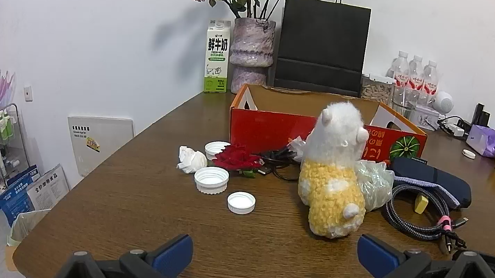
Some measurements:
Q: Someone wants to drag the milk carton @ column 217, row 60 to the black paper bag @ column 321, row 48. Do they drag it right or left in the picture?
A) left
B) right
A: B)
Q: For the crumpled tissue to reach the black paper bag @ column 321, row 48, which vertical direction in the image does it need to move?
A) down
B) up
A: B)
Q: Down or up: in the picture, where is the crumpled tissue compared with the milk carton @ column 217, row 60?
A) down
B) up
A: A)
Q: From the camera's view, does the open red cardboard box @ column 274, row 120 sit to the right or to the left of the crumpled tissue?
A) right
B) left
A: A)
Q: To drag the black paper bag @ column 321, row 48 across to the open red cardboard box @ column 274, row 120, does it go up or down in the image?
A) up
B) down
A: B)
